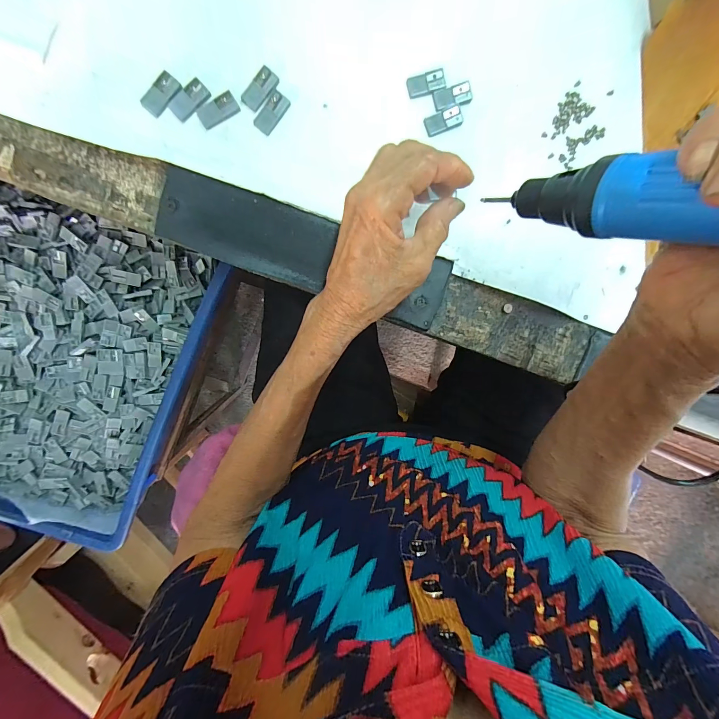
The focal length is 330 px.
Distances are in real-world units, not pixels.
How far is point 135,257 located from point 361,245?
300 millimetres

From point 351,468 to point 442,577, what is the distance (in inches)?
4.22

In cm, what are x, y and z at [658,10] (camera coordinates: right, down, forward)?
(22.7, -26.6, 25.4)

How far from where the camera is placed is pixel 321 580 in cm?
20.2

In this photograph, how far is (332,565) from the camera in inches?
8.23

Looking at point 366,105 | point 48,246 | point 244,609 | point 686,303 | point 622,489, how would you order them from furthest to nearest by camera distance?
point 48,246 → point 366,105 → point 622,489 → point 244,609 → point 686,303

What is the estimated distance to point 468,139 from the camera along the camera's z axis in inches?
10.13

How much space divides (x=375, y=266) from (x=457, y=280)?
0.348ft

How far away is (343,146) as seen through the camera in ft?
0.811

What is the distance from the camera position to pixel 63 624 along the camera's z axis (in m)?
0.453

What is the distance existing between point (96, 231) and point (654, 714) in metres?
0.536

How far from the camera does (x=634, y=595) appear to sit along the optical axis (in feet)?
0.576

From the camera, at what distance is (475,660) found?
0.458 feet

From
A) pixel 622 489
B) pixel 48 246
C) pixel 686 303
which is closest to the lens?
pixel 686 303

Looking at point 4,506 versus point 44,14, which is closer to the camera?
point 44,14

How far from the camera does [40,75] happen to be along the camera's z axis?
22.2 centimetres

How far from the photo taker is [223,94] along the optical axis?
23.4 cm

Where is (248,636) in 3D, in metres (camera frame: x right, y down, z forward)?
(-0.058, 0.144, 0.173)

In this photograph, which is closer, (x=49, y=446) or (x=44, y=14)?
(x=44, y=14)

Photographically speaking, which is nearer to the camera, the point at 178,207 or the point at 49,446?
the point at 178,207

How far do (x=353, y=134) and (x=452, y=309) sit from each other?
0.152 m

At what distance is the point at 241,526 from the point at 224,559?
0.033 m

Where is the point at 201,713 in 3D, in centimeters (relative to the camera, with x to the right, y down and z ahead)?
(-6.5, 14.6, 13.8)
